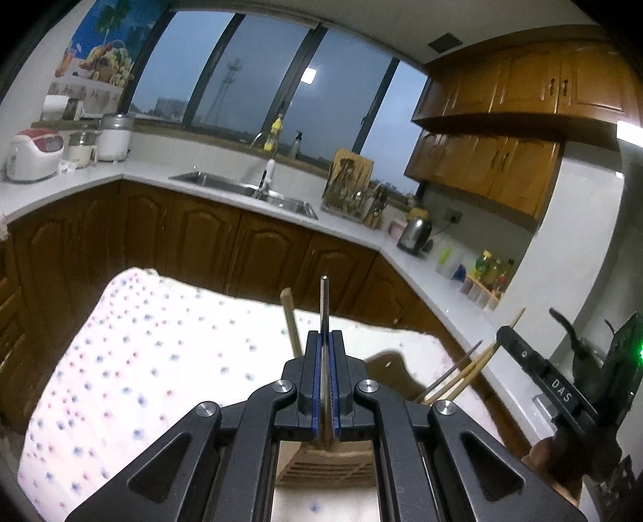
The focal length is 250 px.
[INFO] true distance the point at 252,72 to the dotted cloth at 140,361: 1893 millimeters
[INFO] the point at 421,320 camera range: 911 millimeters
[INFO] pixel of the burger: not found
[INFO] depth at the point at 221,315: 464 millimeters
